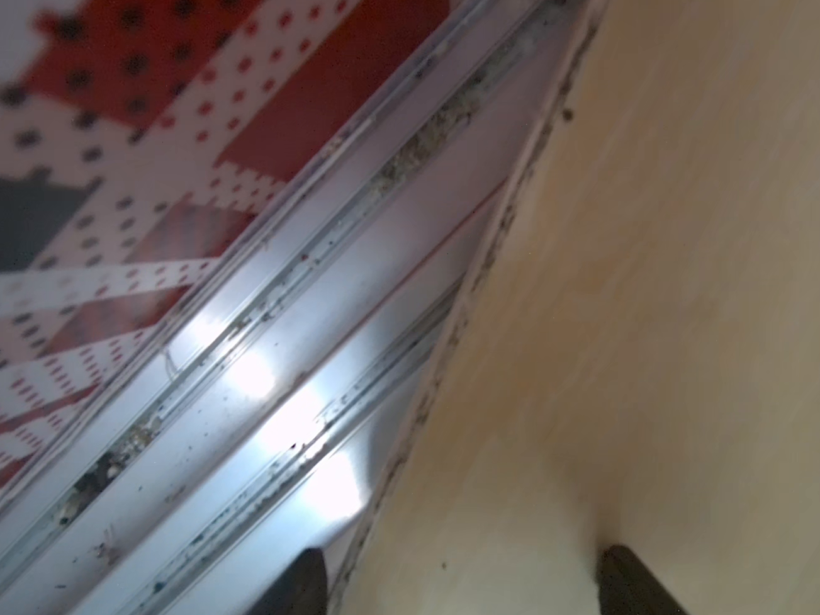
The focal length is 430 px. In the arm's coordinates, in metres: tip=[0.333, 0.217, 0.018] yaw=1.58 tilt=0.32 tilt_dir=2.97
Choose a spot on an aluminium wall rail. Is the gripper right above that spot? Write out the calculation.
Aluminium wall rail: pixel (244, 385)
Spot straight below the gripper: (462, 557)
Gap right in the image ≈ -0.071 m
Gap up in the image ≈ 0.027 m
Image right, in the arm's axes = (cos(yaw), sin(yaw)) = (cos(1.58), sin(1.58)) = (-0.009, 1.000)
Image up, in the arm's axes = (-sin(yaw), cos(yaw)) = (-1.000, -0.009)
Move = gap right · image right + gap up · image up = -0.071 · (-0.009, 1.000) + 0.027 · (-1.000, -0.009) = (-0.026, -0.071) m
Target = tip + move = (0.333, 0.217) + (-0.026, -0.071) = (0.307, 0.146) m
Distance to move = √((-0.026)² + (-0.071)²) = 0.076 m
Lined up (within 0.02 m)? 0.076 ≥ 0.02, so no
